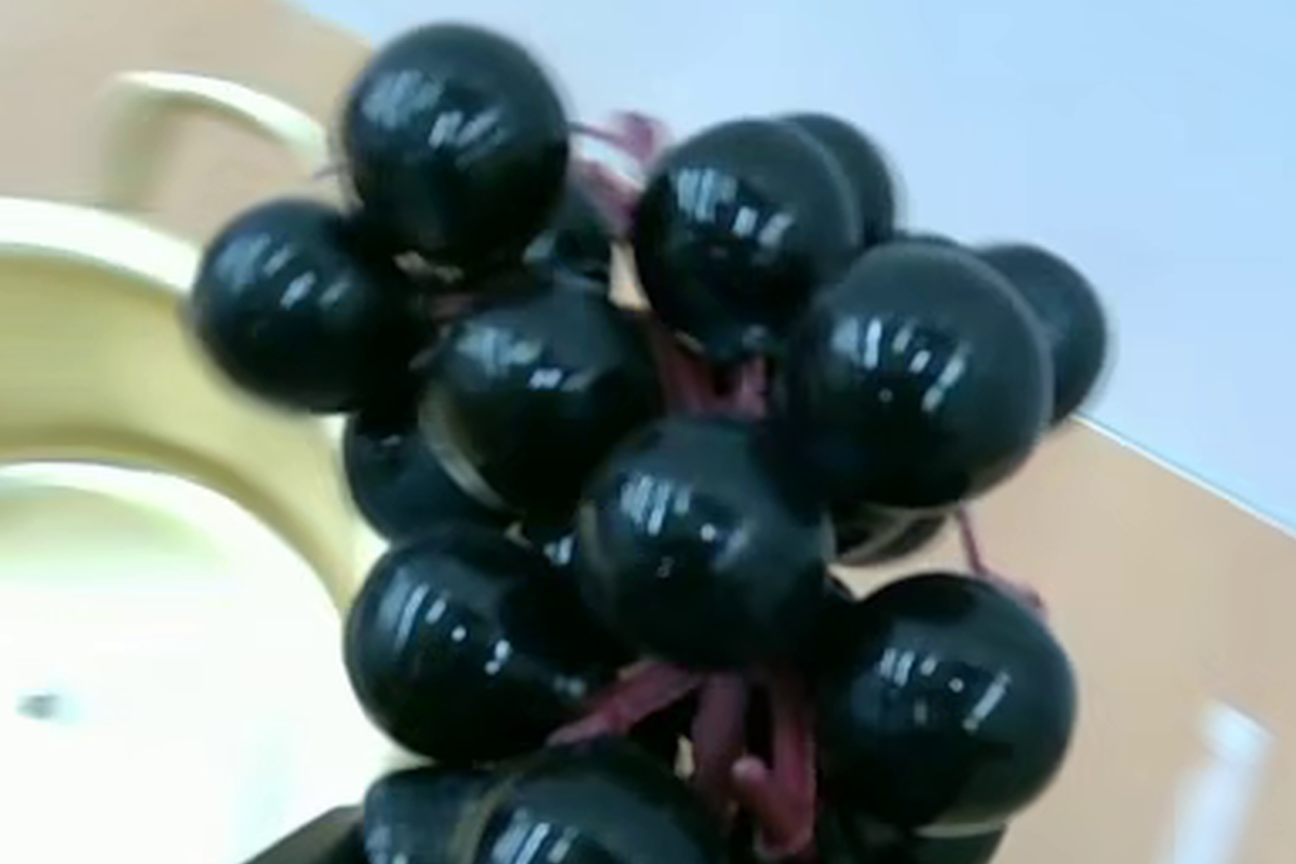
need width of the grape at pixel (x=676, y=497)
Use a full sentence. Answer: A gripper closing on the grape at pixel (x=676, y=497) needs an opening of about 2.0 centimeters.
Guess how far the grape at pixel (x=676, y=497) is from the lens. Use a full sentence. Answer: Measured from the camera, the grape at pixel (x=676, y=497) is 9.9 centimeters away.
